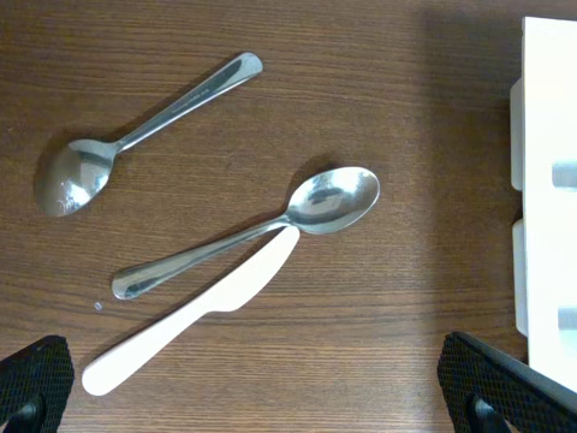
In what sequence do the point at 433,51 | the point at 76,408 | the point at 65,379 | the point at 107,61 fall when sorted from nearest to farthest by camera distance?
the point at 65,379 < the point at 76,408 < the point at 107,61 < the point at 433,51

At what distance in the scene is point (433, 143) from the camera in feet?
0.984

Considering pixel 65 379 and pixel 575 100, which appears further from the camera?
pixel 575 100

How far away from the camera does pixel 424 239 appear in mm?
291

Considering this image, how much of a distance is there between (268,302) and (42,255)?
0.160 m

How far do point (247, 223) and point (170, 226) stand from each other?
5.4 cm

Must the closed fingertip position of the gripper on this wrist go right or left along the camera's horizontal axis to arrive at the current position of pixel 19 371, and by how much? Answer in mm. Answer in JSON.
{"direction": "left", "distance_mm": 44}

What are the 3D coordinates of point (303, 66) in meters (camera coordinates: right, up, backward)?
(0.011, 0.112, -0.295)

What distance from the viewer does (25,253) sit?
0.840ft

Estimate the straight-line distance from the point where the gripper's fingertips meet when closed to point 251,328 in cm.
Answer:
18.0

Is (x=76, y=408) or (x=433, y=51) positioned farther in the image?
(x=433, y=51)

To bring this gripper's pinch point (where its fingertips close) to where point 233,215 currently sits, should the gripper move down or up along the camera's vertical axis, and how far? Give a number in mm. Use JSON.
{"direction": "up", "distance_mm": 34}

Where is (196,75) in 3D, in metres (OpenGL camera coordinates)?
(-0.068, 0.104, -0.284)

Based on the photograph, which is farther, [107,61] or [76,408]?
[107,61]

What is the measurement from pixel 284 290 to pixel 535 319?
0.152 m

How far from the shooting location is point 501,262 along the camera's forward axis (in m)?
0.296

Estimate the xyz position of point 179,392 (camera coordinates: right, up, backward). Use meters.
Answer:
(-0.074, -0.119, -0.259)

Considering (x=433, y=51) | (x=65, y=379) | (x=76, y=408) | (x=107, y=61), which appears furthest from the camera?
(x=433, y=51)

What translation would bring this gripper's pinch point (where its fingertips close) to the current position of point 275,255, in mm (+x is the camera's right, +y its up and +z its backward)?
(-1, 7, -179)

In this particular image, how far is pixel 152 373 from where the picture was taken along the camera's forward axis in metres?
0.258

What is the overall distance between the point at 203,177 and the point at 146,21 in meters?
0.127

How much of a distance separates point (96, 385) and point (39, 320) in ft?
0.195

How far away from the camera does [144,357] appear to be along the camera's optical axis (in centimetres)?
25.7

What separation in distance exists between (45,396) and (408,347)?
0.815 ft

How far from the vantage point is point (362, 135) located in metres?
0.294

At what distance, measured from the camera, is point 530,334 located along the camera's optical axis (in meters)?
0.237

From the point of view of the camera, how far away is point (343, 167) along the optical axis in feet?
0.932
